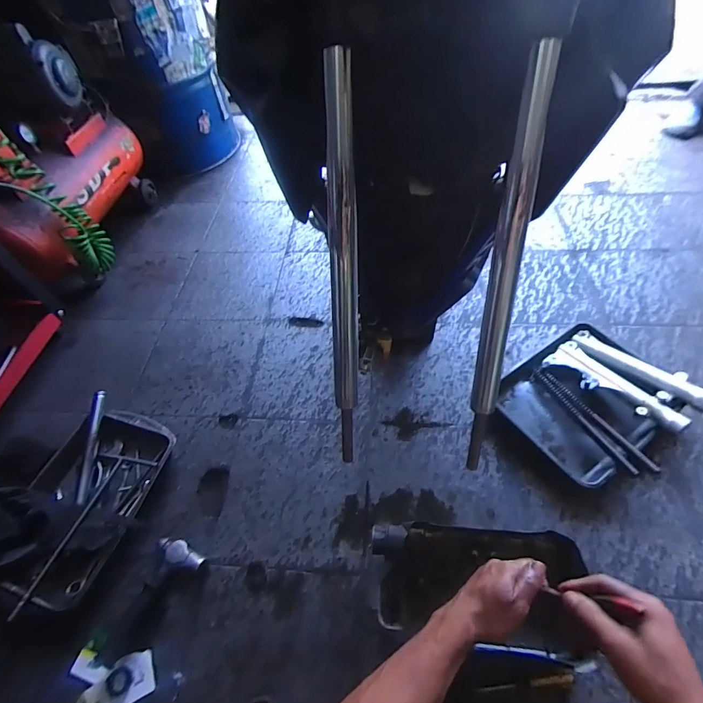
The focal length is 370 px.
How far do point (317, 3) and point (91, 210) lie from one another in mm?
1118

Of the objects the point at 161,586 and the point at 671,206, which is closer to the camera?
the point at 161,586

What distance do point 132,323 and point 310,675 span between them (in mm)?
941

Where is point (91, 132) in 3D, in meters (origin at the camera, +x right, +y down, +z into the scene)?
(-0.789, -0.664, 1.118)

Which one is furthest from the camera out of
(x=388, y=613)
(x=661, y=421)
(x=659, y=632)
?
(x=661, y=421)

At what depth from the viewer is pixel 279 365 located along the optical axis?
929 millimetres

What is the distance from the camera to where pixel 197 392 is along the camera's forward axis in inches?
35.84

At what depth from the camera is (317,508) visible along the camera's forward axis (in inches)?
28.65

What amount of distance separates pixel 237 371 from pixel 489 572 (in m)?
0.70

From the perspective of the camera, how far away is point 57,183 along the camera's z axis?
0.98 metres

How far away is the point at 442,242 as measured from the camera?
22.81 inches

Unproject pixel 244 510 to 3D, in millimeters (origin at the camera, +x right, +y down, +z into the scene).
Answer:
(-214, 319, 734)

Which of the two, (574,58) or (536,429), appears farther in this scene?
(536,429)

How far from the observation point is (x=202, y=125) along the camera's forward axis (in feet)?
4.50

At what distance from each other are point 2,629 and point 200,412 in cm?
46.6

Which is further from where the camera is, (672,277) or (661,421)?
(672,277)

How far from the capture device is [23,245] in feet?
3.07

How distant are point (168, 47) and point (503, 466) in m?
1.58

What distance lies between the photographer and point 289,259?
1.15 meters

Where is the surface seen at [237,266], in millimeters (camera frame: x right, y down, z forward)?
(-360, -267, 1156)

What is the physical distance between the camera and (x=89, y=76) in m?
1.13

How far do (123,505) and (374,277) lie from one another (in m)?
0.68

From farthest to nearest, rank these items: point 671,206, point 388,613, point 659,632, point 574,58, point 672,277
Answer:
1. point 671,206
2. point 672,277
3. point 388,613
4. point 659,632
5. point 574,58
